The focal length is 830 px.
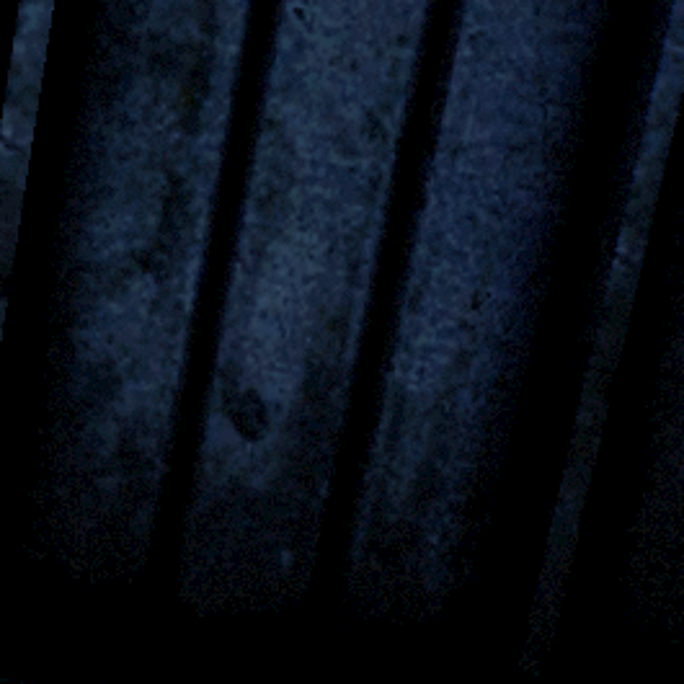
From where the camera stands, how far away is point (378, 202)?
204 centimetres

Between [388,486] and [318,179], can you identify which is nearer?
[318,179]

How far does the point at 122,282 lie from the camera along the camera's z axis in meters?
1.90

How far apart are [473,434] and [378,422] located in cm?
25

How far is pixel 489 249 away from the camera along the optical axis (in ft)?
6.97

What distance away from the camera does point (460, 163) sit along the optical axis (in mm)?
2078

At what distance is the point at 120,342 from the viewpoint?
75.4 inches

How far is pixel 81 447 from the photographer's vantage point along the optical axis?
6.31ft

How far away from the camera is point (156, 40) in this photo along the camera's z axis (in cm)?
185

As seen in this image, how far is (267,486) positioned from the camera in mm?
2057

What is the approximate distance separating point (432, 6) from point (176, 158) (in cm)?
70

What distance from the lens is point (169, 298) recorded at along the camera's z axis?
1.93 meters

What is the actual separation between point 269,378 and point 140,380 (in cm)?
32

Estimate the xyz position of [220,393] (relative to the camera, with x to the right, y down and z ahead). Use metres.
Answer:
(-0.30, 0.13, 2.00)

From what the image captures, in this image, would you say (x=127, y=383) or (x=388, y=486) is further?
(x=388, y=486)

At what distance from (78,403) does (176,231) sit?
1.57 ft

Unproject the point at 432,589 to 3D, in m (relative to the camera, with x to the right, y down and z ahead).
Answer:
(0.21, 0.64, 2.20)

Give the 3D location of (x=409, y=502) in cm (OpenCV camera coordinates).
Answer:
(15, 40, 216)

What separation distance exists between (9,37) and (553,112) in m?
1.30

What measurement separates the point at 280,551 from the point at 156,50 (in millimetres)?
1250
